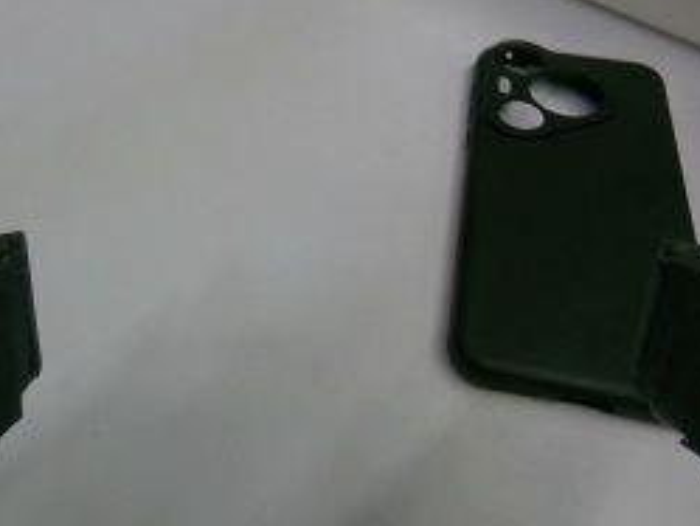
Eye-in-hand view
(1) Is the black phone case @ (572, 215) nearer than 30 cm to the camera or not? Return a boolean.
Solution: true
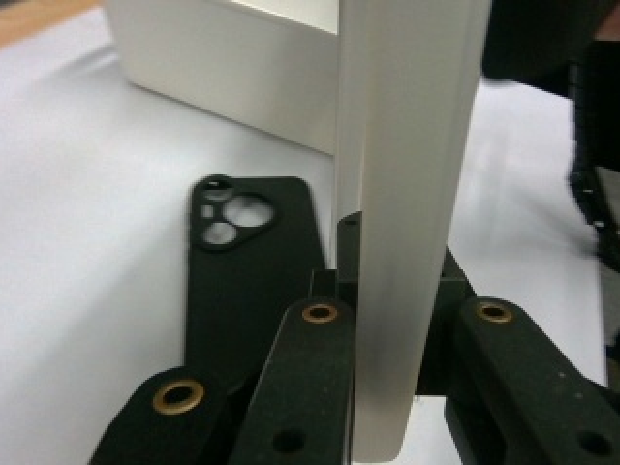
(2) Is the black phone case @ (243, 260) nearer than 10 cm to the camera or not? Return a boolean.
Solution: false
